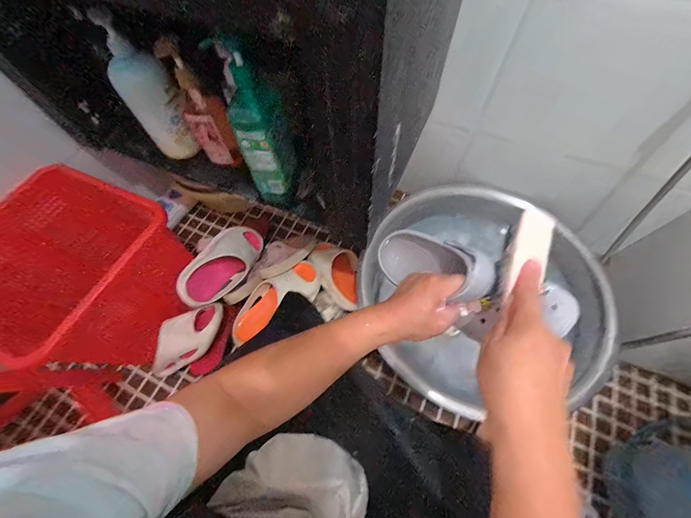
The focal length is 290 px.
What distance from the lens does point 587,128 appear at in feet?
2.276

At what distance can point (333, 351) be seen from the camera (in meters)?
0.319

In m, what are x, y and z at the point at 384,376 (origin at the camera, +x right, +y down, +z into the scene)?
(0.104, 0.312, 0.774)

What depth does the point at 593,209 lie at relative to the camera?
0.761 m

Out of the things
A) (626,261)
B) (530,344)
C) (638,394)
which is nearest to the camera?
(530,344)

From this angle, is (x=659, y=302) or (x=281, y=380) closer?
(x=281, y=380)

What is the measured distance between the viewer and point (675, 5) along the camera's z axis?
52.5 cm

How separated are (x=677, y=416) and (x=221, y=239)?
47.20 inches

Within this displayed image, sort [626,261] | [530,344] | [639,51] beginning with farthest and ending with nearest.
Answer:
[626,261] → [639,51] → [530,344]

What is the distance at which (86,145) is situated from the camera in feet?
2.060

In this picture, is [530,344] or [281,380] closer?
[530,344]

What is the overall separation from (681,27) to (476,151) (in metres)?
0.394

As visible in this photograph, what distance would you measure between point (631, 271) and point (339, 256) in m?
0.823

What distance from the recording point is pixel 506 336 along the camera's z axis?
25.4cm

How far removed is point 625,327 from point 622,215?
1.052 ft

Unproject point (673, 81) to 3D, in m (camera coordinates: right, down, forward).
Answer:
(0.651, -0.354, 0.577)

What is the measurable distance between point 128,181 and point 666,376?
154.4 centimetres

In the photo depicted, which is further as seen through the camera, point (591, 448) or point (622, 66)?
point (591, 448)

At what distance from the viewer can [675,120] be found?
0.560 metres

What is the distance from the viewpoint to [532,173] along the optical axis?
0.800 metres

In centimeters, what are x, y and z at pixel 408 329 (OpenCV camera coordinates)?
(7.0, 7.9, 32.3)

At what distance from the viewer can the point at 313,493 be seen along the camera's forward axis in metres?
0.334

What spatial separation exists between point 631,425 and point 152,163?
135.9cm
